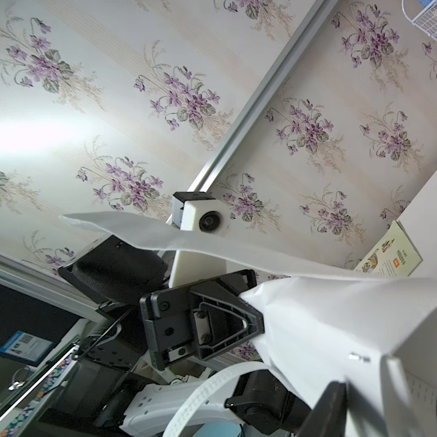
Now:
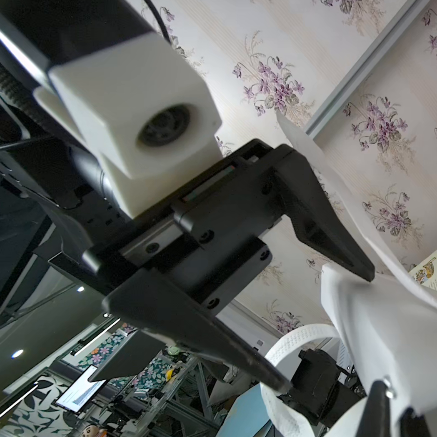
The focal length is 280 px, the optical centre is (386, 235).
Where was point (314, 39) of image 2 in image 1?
[223, 46]
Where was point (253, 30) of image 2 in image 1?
[152, 39]
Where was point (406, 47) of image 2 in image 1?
[320, 49]
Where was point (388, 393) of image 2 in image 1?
moved
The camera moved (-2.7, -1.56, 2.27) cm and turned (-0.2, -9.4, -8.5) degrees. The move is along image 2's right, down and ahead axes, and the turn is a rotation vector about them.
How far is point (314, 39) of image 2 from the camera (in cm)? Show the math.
Same point in image 1: (223, 46)
Lens distortion: small, but non-square pixels can throw off triangulation
Depth by eye ≈ 56.7 cm
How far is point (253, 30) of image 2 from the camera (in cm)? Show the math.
Same point in image 1: (152, 39)
Lens distortion: small, but non-square pixels can throw off triangulation
Depth by eye ≈ 55.5 cm
